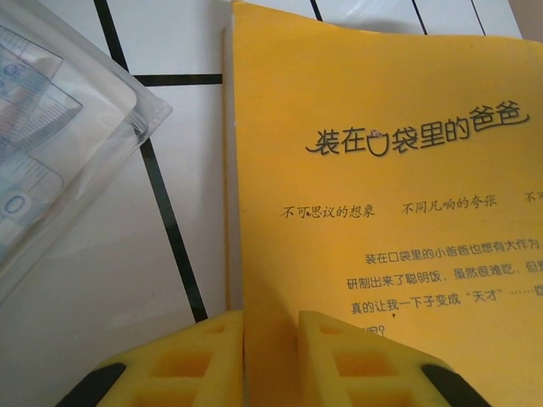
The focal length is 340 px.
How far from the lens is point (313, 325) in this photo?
8.1 centimetres

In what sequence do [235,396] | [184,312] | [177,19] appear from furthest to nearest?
1. [177,19]
2. [184,312]
3. [235,396]

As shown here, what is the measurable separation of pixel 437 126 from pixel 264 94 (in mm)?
63

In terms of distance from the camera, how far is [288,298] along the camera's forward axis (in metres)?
0.095

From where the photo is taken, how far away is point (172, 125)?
10.6 cm

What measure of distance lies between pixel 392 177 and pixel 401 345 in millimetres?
59

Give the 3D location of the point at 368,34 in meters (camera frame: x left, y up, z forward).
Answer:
(-0.037, 0.065, 0.130)

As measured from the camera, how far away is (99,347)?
0.269ft

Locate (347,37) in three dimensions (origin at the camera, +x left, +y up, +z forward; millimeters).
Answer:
(-29, 63, 127)

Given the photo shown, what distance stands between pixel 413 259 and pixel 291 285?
0.132ft

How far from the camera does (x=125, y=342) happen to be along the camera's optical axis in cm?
8.5

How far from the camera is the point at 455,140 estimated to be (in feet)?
0.394

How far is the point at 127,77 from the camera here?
0.331ft

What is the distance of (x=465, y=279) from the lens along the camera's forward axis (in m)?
0.105

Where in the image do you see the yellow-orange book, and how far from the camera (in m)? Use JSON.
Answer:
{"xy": [382, 170], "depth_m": 0.114}

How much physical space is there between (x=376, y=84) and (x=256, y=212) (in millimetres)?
67

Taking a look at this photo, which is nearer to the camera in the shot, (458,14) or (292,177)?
(292,177)

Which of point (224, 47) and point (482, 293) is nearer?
point (482, 293)
